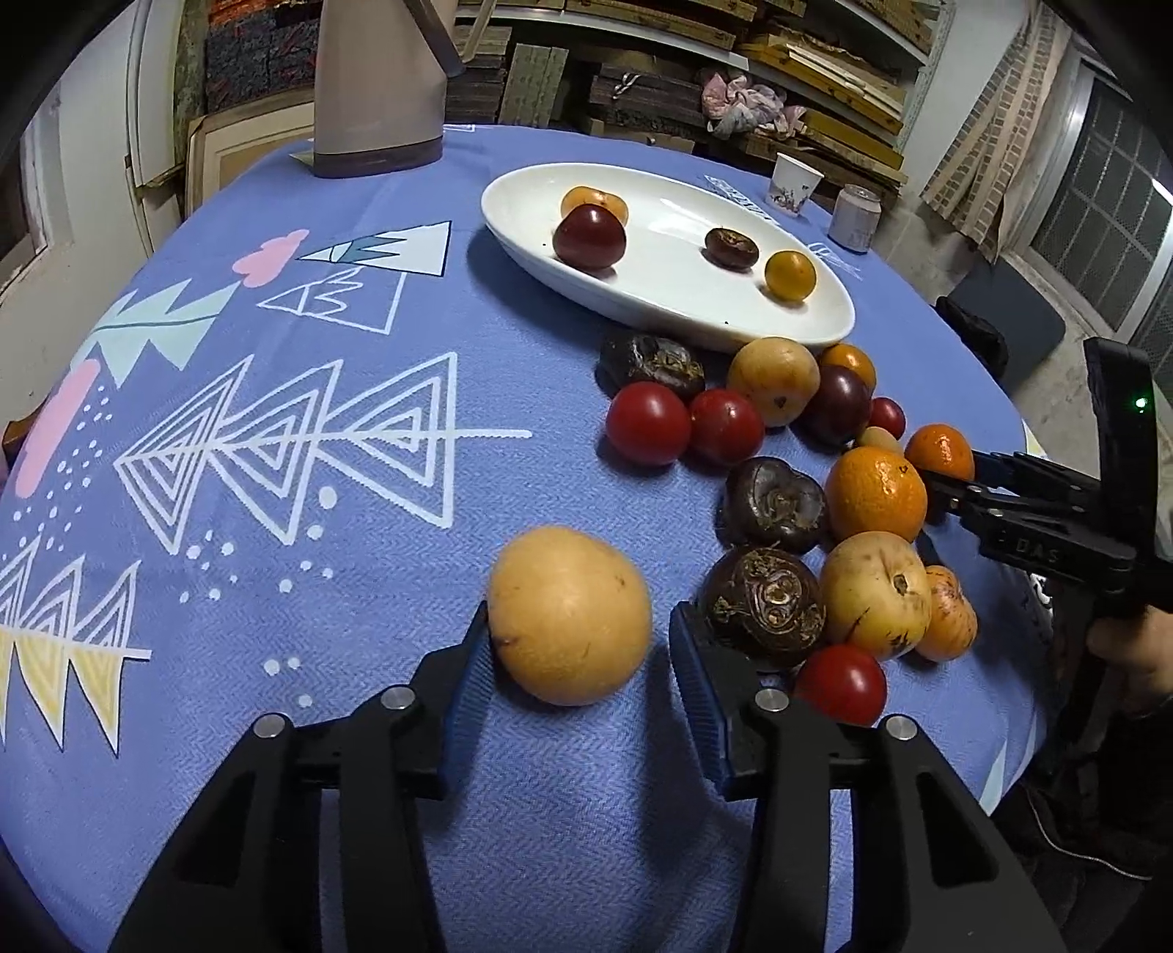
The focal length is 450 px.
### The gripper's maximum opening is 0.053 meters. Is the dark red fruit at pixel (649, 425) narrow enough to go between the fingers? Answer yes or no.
yes

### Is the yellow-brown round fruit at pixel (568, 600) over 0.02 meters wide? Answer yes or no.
yes

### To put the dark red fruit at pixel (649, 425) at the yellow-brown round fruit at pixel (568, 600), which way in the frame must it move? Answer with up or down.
down

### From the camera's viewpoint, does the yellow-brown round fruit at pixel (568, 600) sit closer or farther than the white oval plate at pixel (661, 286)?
closer

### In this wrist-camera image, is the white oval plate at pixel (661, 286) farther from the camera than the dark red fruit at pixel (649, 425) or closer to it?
farther

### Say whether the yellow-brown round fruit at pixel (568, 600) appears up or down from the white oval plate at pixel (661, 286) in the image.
down

